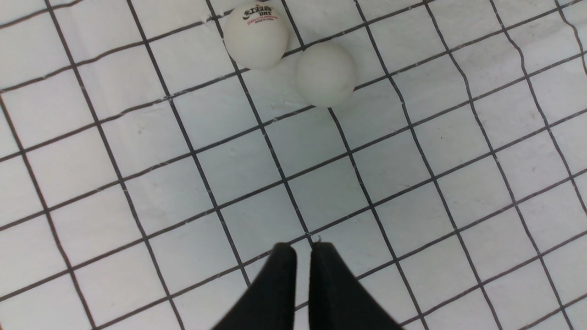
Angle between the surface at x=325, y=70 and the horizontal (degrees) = 20°
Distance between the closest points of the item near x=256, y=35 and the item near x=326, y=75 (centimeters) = 1 cm
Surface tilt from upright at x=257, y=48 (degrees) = 30°
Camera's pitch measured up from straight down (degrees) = 9°
